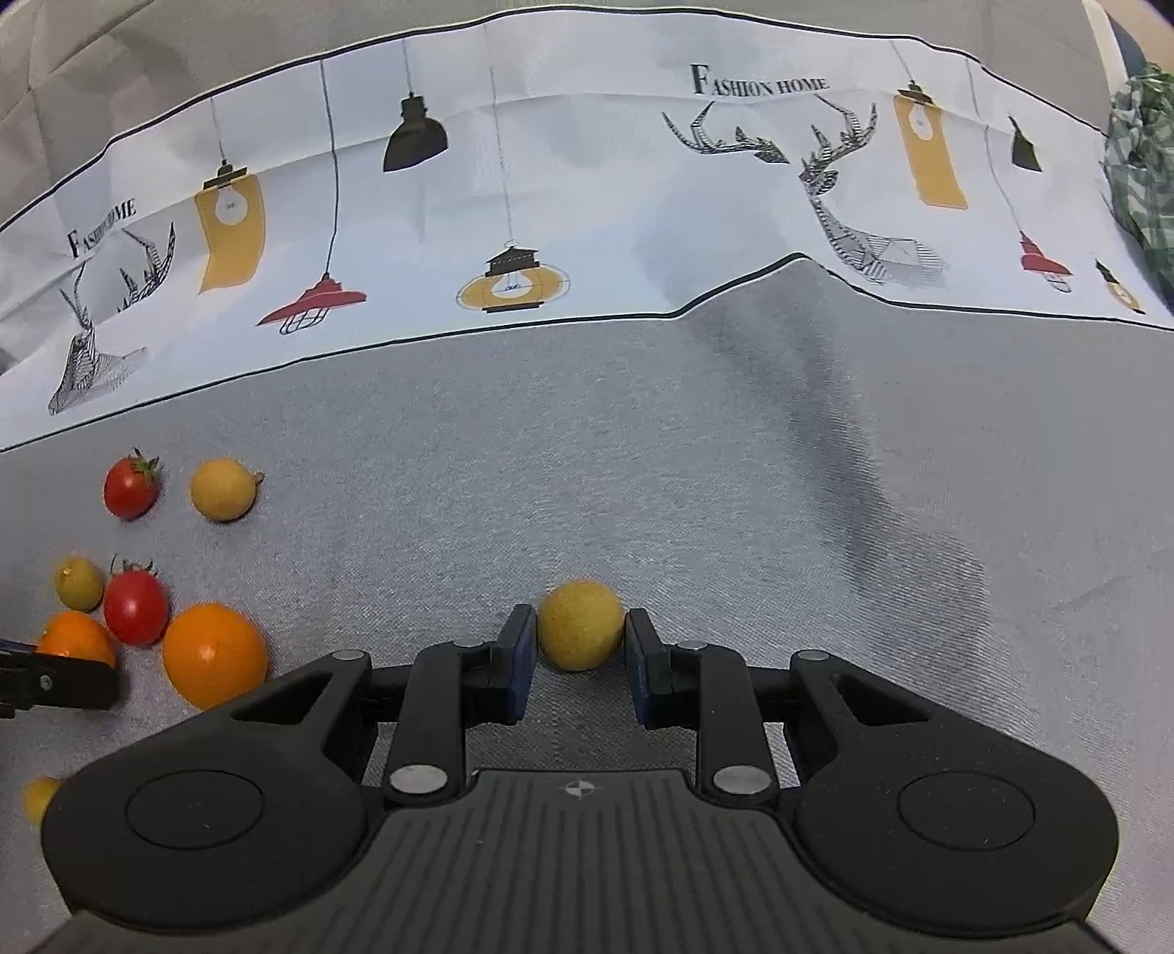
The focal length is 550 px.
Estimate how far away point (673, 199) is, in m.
0.336
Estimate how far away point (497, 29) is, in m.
0.314
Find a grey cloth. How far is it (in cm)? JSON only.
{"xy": [935, 498], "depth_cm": 18.2}
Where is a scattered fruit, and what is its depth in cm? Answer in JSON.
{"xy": [580, 614], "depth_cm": 13.8}
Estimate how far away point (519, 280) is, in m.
0.310
